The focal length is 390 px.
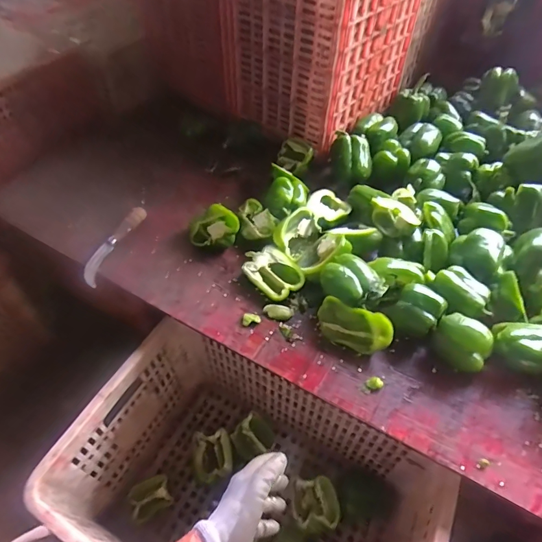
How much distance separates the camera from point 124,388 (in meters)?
0.70

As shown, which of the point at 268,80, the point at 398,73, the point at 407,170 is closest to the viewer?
the point at 407,170

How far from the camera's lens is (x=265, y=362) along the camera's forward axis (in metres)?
0.60

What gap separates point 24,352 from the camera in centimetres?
138.4

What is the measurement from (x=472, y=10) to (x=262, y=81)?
76.1cm

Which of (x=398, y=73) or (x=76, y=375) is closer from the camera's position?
(x=398, y=73)

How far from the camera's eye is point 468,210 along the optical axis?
755mm

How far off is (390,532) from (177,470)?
465 millimetres

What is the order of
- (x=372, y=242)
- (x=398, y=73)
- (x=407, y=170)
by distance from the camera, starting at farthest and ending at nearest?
(x=398, y=73), (x=407, y=170), (x=372, y=242)

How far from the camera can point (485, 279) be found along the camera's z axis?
662 millimetres

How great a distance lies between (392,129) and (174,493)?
3.225ft

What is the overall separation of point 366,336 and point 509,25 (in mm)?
1192

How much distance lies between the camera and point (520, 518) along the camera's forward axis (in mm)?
729

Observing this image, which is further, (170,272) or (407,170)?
(407,170)

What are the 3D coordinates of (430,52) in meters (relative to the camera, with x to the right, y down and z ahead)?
(0.541, -0.739, 1.320)

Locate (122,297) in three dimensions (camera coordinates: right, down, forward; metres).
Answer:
(-0.611, 0.111, 1.606)

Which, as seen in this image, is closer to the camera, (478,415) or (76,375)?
(478,415)

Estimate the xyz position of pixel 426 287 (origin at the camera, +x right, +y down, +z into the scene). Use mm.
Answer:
(249, 26, 621)

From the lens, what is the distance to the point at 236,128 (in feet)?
3.44

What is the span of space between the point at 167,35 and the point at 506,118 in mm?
1015

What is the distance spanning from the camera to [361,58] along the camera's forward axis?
2.899 ft

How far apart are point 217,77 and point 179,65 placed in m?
0.12

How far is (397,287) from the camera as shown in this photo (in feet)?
2.22
